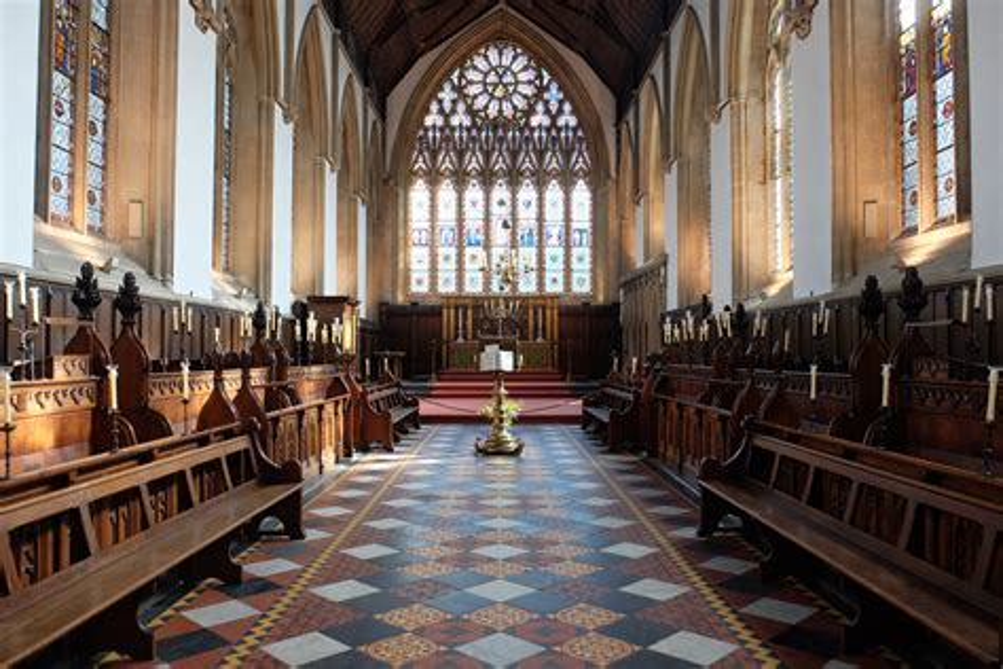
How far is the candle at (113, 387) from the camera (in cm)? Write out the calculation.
Opposite edges: (112, 363), (113, 410)
Real size ≈ 30.3 cm
Size in pixels = √((113 − 112)² + (410 − 363)²) = 47 px
Focal length ≈ 780 px
Distance from the camera = focal length × real size / size in pixels = 780 × 30.3 / 47 = 502.9 cm
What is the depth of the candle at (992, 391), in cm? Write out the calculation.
Opposite edges: (994, 366), (989, 424)
Real size ≈ 26.9 cm
Size in pixels = √((994 − 989)² + (424 − 366)²) = 58 px
Distance from the camera = focal length × real size / size in pixels = 780 × 26.9 / 58 = 361.8 cm
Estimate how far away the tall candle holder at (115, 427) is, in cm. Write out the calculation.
Opposite edges: (114, 408), (115, 451)
Real size ≈ 28.2 cm
Size in pixels = √((115 − 114)² + (451 − 408)²) = 43 px
Distance from the camera = focal length × real size / size in pixels = 780 × 28.2 / 43 = 511.5 cm
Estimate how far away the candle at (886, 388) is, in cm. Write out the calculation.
Opposite edges: (887, 363), (884, 407)
Real size ≈ 28.8 cm
Size in pixels = √((887 − 884)² + (407 − 363)²) = 44 px
Distance from the camera = focal length × real size / size in pixels = 780 × 28.8 / 44 = 510.5 cm
